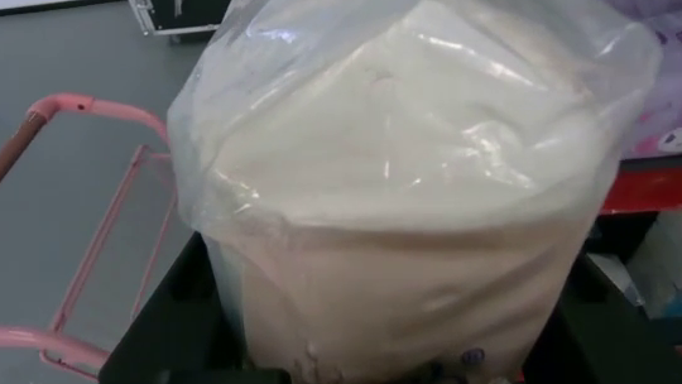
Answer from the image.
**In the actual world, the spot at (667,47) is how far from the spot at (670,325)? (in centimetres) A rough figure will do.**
57

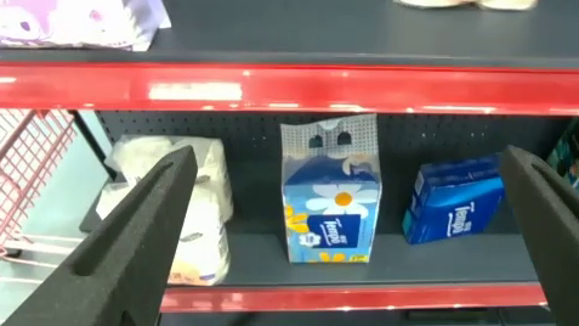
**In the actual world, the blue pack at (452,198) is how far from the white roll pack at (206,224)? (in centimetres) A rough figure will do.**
37

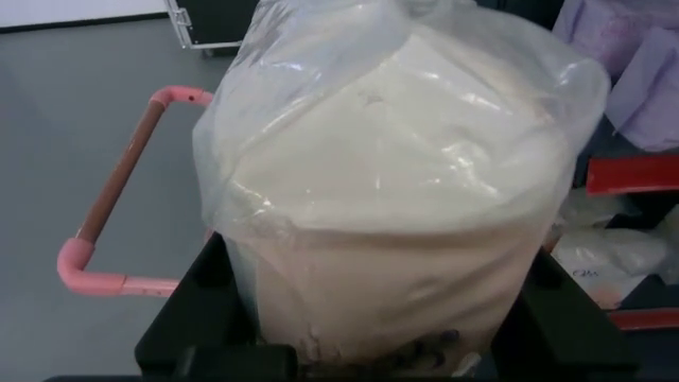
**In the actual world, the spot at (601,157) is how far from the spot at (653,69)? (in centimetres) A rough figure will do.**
10

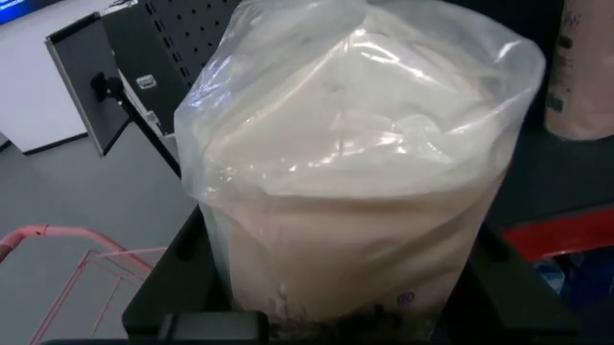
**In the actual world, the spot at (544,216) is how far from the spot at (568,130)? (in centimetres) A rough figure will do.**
14

